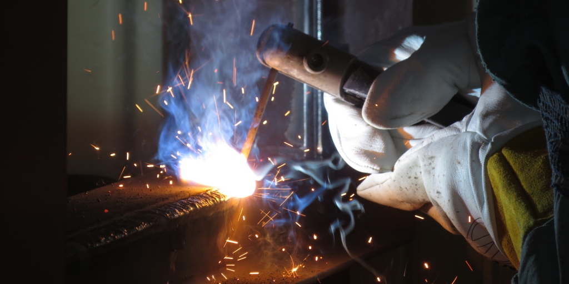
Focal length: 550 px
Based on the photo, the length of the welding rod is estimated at ninety-five millimetres.
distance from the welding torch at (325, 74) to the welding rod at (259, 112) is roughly ninety-five millimetres
